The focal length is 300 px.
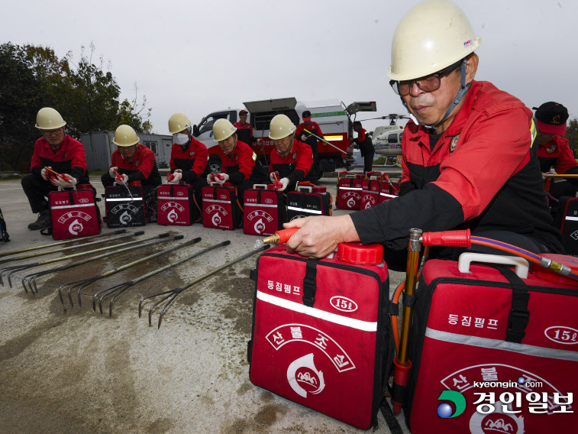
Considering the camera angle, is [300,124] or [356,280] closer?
[356,280]

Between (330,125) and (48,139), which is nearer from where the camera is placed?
(48,139)

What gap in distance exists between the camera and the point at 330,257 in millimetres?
1195

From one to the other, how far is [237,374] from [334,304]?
0.76 meters

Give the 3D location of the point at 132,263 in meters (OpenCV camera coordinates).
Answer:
(-1.48, 0.44, 2.77)

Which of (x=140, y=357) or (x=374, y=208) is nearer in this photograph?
(x=374, y=208)

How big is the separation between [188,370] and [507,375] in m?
1.39

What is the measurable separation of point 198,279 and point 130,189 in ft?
9.06

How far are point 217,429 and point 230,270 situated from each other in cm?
176

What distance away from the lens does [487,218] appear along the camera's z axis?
1.42m

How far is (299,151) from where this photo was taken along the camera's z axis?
4.70m

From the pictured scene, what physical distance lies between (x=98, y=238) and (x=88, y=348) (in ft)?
8.65

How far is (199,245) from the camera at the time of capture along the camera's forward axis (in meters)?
3.69

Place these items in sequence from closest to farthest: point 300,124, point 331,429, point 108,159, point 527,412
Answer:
point 527,412
point 331,429
point 300,124
point 108,159

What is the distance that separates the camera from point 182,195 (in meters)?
4.61

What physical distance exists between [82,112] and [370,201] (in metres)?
21.4

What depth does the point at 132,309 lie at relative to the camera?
214 cm

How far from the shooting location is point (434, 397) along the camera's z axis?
1.08m

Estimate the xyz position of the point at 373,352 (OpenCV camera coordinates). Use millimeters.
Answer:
(309, 497, 1102)

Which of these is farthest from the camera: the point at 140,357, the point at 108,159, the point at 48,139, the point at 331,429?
the point at 108,159

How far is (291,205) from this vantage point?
3.92 m

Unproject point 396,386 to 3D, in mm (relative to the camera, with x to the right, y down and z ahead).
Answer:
(438, 691, 1231)

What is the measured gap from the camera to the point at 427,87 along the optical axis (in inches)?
54.7
